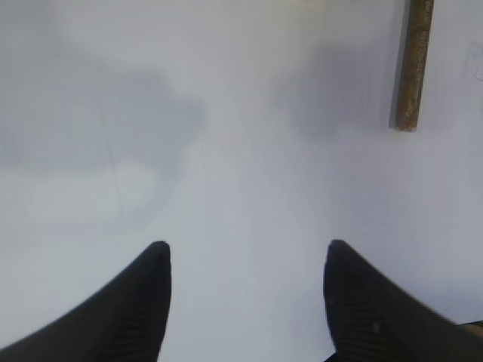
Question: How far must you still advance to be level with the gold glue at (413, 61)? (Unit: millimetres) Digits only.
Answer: 167

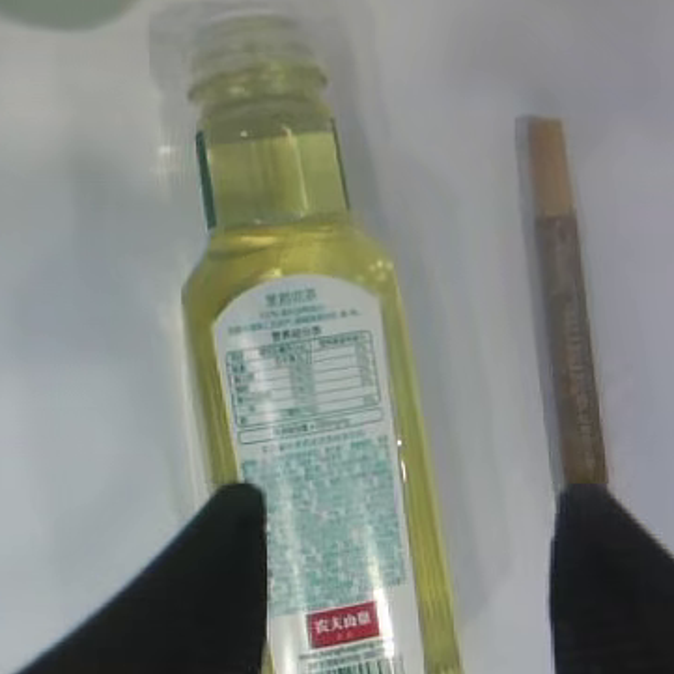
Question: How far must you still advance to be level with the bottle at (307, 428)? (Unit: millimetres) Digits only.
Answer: 102

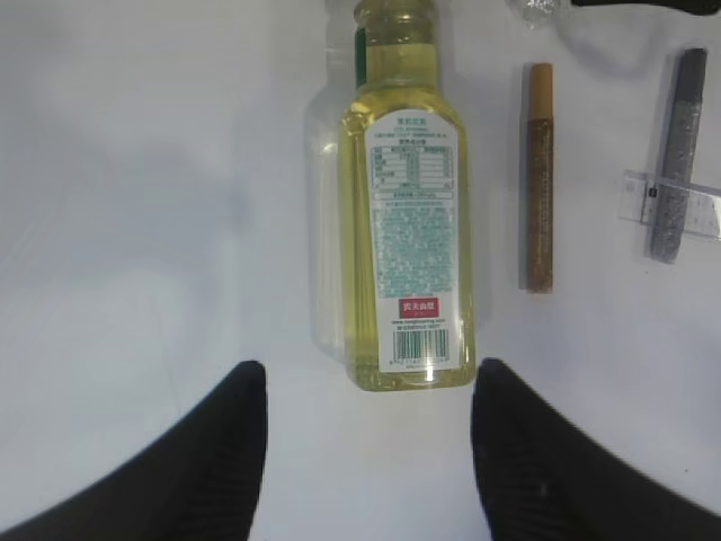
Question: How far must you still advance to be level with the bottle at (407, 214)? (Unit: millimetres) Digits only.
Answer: 134

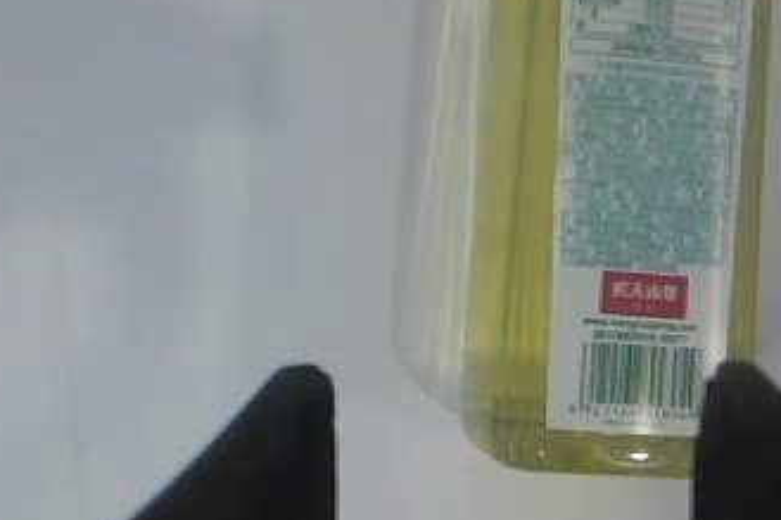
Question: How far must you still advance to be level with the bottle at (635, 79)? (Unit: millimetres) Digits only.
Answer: 128

